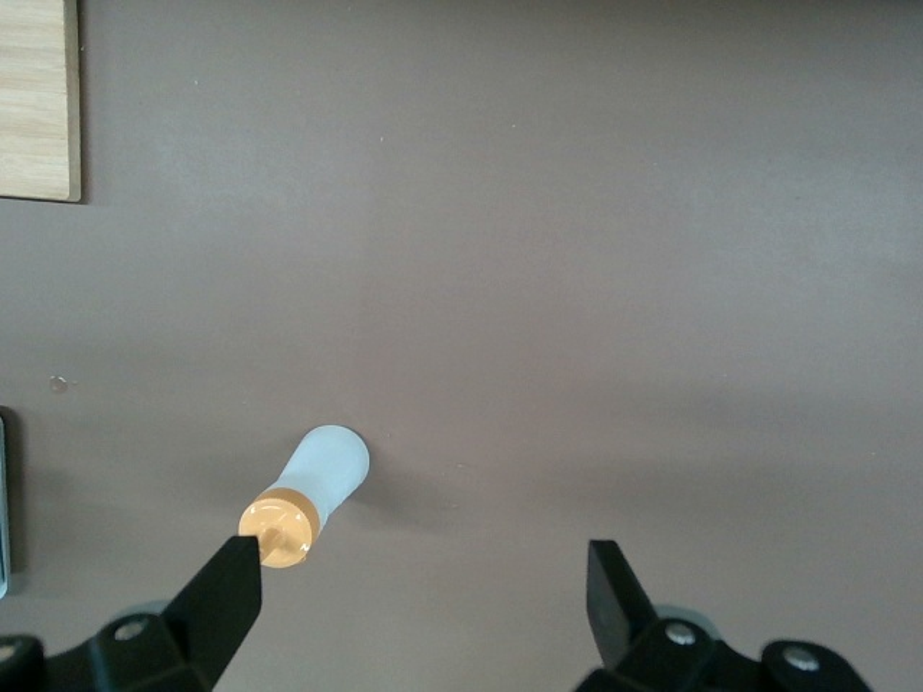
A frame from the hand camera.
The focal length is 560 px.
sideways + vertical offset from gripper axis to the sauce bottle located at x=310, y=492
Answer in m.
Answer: It's 0.101 metres to the left and 0.075 metres down.
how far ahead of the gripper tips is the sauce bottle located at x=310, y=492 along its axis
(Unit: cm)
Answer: Roughly 24.1 centimetres ahead of the tips.
